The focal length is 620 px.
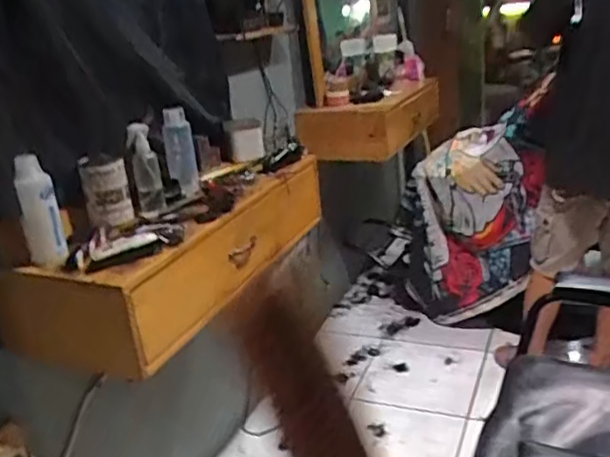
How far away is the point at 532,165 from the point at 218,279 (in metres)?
1.269

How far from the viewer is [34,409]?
137.8 cm

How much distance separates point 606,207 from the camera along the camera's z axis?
70.25 inches

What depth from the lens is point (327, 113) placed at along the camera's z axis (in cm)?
207.4

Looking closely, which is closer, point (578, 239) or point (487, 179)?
point (578, 239)

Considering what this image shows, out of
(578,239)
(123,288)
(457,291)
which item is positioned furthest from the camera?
(457,291)

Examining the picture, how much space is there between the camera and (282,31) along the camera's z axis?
80.74 inches

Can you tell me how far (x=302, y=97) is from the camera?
2.167 meters

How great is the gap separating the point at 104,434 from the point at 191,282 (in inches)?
18.05

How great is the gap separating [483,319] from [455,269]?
0.862 feet

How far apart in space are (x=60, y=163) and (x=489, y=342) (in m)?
1.686

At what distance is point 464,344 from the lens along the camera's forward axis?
2.316 m

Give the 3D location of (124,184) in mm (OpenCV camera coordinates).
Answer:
(-355, -87, 1218)

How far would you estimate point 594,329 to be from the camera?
86.87 inches

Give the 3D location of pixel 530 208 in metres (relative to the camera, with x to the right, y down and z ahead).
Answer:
(0.777, -0.068, 2.139)

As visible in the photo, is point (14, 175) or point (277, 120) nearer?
point (14, 175)

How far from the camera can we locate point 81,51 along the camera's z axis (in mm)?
1193

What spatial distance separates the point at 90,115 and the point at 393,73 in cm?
158.1

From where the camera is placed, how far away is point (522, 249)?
219.5 cm

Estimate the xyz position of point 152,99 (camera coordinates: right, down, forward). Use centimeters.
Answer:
(-33.4, -28.2, 135.5)

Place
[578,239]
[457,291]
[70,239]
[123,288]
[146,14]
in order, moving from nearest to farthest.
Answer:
1. [123,288]
2. [70,239]
3. [146,14]
4. [578,239]
5. [457,291]

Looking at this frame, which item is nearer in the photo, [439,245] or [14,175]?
[14,175]

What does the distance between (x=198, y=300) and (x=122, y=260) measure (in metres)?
0.376
